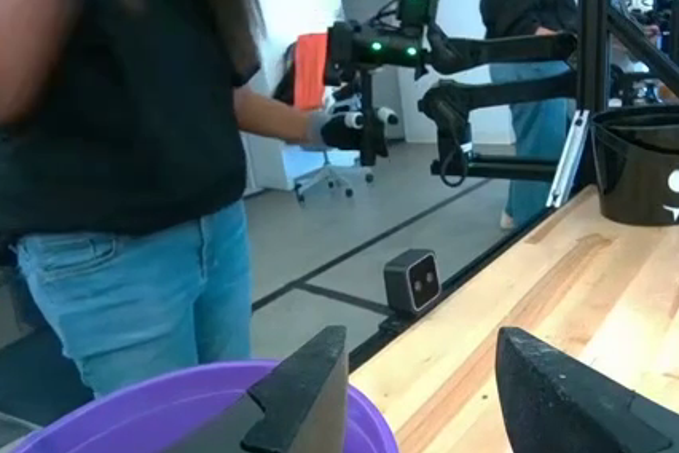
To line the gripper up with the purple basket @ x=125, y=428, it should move 11.8 centimeters left and 7.9 centimeters down.
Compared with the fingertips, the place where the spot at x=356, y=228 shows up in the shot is higher.
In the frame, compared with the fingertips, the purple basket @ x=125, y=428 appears lower.
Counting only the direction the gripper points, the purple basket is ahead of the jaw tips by 8.0 centimeters.
